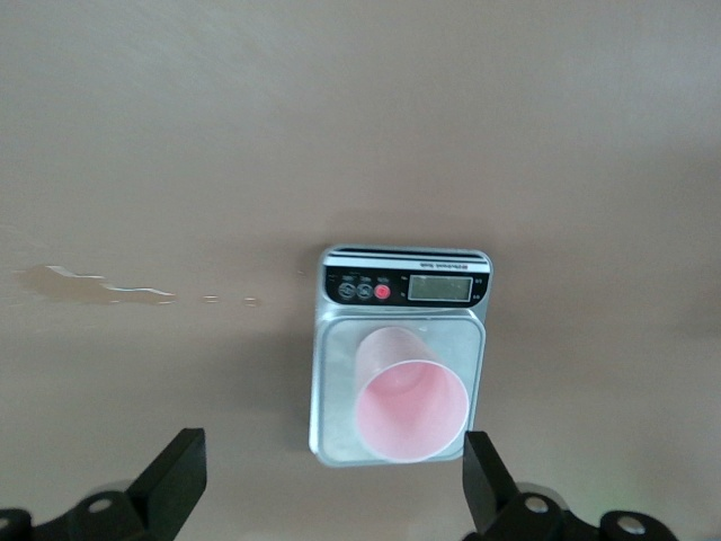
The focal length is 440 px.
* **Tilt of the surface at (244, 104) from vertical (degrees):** 90
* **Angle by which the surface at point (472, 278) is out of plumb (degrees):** 83
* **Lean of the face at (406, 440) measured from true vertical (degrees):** 31
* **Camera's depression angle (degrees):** 71
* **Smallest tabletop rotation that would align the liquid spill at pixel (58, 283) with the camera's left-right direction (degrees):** 18
